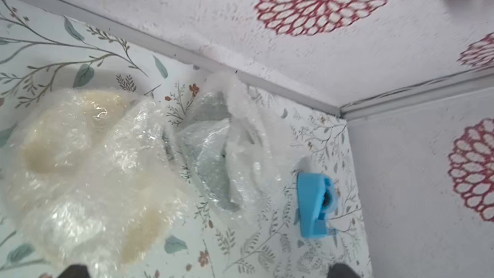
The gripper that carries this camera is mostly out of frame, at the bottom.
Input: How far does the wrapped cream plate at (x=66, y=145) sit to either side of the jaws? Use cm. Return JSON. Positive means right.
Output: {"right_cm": -13.3}
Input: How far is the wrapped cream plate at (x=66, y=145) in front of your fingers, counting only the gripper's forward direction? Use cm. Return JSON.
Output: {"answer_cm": 15.7}
